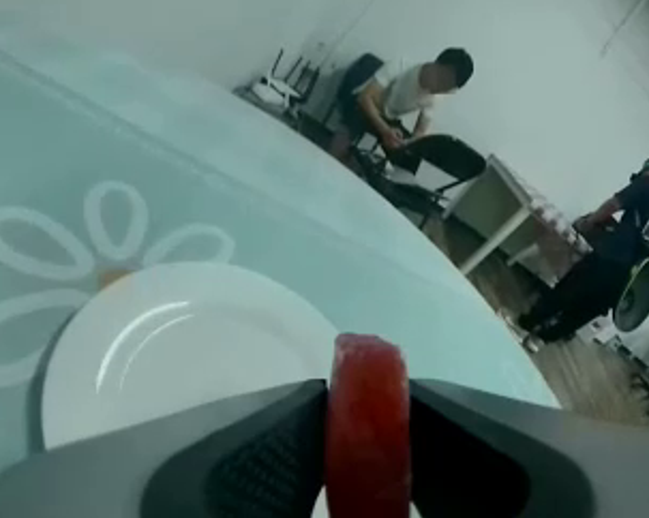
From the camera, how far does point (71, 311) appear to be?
5.12 inches

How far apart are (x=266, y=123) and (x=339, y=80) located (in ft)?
7.18

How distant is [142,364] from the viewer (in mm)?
135

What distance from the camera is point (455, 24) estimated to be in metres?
1.85

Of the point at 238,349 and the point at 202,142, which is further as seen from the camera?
the point at 202,142

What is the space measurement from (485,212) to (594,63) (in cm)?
163.3

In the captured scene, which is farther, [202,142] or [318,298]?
[202,142]

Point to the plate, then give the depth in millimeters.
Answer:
[159, 352], 142 millimeters

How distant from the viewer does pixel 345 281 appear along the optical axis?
0.26 meters

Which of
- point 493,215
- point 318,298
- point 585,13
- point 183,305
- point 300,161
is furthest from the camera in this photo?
point 493,215

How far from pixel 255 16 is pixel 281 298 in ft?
4.69

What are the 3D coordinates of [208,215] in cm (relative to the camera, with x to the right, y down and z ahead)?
(-8.2, -3.0, 22.0)

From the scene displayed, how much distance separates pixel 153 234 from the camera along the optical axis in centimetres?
18.4

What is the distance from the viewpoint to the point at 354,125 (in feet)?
5.54

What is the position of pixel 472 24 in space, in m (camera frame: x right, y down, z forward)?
(1.053, -1.678, 1.829)

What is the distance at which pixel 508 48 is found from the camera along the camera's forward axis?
1.87m

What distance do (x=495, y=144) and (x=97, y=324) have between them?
281.2 cm

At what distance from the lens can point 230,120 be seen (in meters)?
0.33
